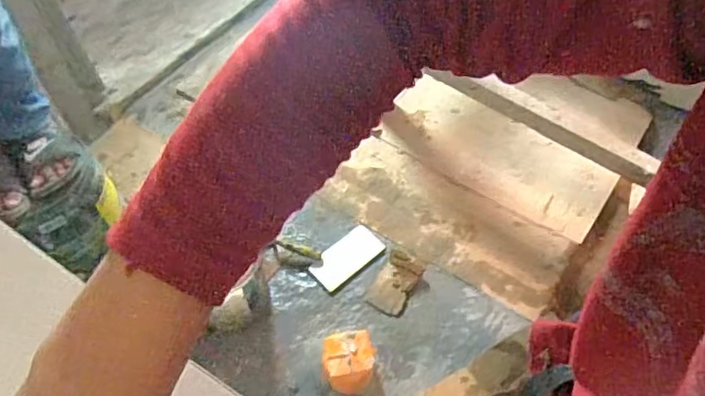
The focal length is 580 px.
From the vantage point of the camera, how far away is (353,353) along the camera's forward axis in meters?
1.21

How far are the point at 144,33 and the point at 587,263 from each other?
1640 mm

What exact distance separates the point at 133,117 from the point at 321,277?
86.1 cm

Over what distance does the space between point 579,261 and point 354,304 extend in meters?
0.57

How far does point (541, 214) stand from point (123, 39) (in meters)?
1.50

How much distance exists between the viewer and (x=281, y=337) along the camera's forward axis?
1.37 m

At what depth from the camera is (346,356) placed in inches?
47.05

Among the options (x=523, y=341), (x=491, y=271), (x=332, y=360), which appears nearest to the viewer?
(x=332, y=360)

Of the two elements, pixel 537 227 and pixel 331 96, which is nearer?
pixel 331 96

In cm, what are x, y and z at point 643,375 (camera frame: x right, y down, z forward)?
(17.3, 10.6, 33.6)

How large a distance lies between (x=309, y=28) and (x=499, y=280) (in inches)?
51.18

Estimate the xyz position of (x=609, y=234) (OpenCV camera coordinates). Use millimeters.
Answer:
(691, 100, 1513)

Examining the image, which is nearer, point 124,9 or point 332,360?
point 332,360

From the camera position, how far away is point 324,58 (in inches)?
11.07

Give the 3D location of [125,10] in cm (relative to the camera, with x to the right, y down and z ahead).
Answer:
(-79.2, -66.0, 209.7)

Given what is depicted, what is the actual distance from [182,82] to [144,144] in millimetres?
287

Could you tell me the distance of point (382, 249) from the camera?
1.54m

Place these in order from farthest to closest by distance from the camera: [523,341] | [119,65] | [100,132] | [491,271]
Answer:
[119,65] > [100,132] > [491,271] > [523,341]

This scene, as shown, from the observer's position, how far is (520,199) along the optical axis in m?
1.61

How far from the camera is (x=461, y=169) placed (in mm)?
1674

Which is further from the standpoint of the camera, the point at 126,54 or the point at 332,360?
the point at 126,54

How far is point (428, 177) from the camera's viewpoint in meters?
1.67

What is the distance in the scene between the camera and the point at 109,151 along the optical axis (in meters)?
1.76
